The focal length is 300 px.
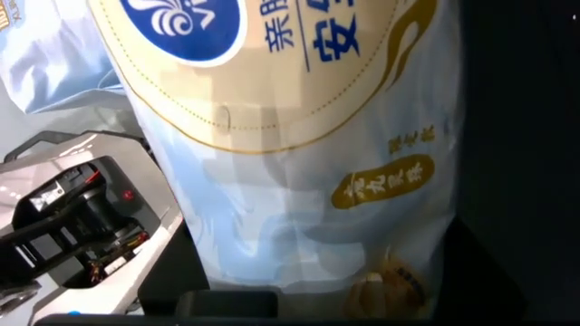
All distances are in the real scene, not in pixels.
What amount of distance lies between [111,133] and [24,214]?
337 millimetres

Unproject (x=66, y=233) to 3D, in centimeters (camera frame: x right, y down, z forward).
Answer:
(-62.7, 19.6, 83.8)

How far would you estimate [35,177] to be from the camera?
84.1cm

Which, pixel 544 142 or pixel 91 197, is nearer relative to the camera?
pixel 544 142

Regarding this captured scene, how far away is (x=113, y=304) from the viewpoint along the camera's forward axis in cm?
85.3

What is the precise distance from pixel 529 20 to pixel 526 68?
35 millimetres

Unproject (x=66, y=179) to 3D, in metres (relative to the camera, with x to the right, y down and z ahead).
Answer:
(-0.659, 0.048, 0.880)

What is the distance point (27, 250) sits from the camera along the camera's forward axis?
0.72 metres

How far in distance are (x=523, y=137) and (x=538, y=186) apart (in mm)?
41

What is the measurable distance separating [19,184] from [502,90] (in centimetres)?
110.6

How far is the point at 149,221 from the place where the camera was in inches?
34.26

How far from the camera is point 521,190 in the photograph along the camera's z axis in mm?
235

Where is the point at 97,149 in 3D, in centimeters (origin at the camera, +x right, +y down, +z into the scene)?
(-55.3, -3.9, 85.8)

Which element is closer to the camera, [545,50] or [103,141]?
[545,50]

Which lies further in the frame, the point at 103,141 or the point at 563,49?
the point at 103,141

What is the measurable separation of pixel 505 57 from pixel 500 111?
0.135ft

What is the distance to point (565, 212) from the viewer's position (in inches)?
9.27

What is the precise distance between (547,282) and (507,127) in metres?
0.13

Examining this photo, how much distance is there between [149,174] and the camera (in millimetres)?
859

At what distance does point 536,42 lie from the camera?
0.730ft

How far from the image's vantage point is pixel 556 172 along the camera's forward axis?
232 mm
